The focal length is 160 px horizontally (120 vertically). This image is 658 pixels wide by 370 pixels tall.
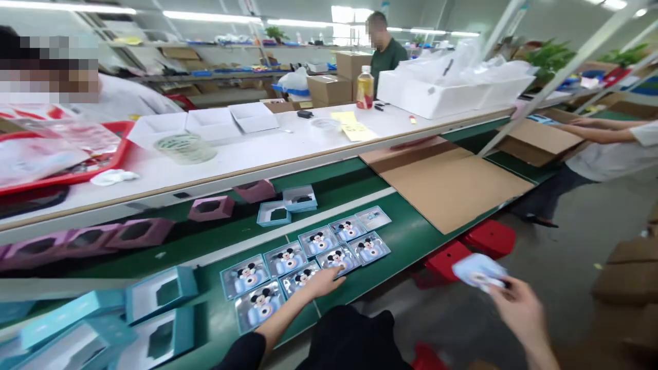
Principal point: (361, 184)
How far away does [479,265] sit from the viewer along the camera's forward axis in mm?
363

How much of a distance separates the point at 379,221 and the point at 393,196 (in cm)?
21.2

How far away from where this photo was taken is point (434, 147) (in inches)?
49.81

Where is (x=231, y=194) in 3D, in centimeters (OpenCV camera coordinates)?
(-63.6, 6.7, 79.1)

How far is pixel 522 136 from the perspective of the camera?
3.681 ft

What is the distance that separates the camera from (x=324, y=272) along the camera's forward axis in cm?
44.6

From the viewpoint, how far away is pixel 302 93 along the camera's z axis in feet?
8.011

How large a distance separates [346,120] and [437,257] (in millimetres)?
1105

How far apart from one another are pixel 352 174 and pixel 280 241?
2.008 feet

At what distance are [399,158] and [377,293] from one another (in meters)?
1.327

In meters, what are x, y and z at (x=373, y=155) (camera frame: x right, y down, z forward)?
(0.084, -0.272, 1.157)

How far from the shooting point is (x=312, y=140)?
0.501 meters

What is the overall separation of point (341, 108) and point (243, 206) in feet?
2.788

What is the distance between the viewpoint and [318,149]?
48.3 centimetres

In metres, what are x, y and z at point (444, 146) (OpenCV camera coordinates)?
(0.661, -0.404, 1.281)

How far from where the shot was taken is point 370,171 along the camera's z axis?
42.50 inches

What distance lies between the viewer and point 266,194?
33.96 inches

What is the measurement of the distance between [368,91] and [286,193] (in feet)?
2.292
